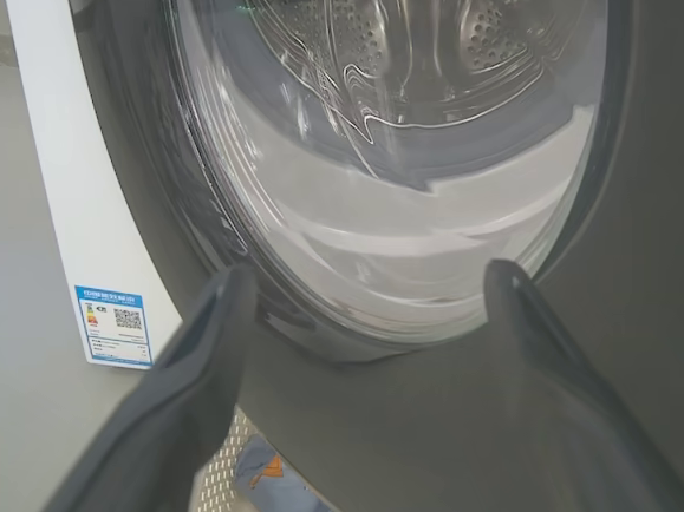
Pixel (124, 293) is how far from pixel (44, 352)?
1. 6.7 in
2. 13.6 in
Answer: 1. 6.7 in
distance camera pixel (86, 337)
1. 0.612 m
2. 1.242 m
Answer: 1. 0.612 m
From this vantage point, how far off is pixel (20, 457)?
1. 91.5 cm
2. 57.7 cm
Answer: 2. 57.7 cm
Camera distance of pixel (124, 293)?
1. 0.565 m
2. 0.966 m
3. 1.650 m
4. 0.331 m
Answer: 1. 0.565 m
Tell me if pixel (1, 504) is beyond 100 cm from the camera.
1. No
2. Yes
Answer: 1. No
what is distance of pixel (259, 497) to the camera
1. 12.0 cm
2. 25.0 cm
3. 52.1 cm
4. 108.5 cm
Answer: 3. 52.1 cm
